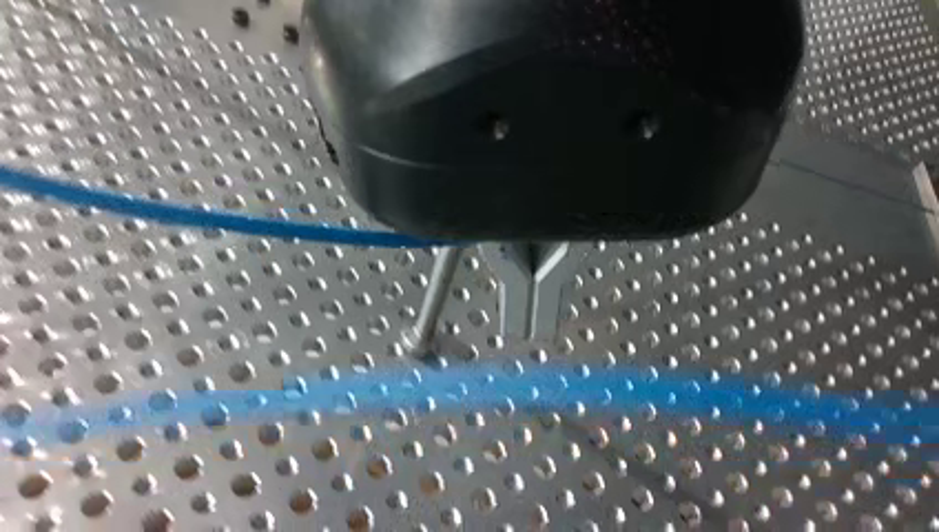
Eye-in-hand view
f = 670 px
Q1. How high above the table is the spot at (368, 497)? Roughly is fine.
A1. 0 centimetres

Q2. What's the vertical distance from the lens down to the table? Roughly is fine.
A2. 24 centimetres

